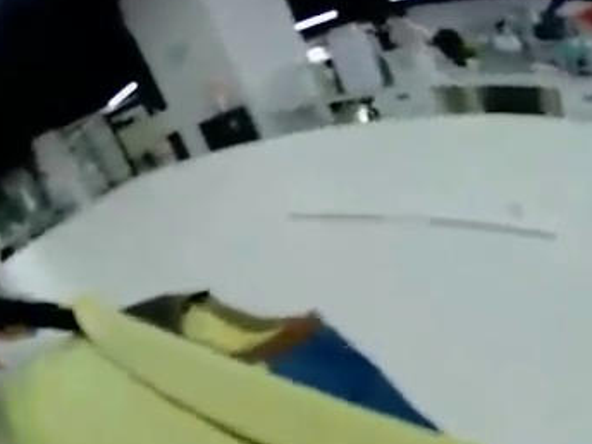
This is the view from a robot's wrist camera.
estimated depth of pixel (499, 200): 33.6 centimeters.
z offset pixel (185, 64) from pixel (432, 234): 251.4 centimeters.
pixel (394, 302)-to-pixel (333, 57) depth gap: 208.0 centimeters.
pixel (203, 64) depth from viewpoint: 272.9 centimeters.
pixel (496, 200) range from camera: 33.8 centimeters.
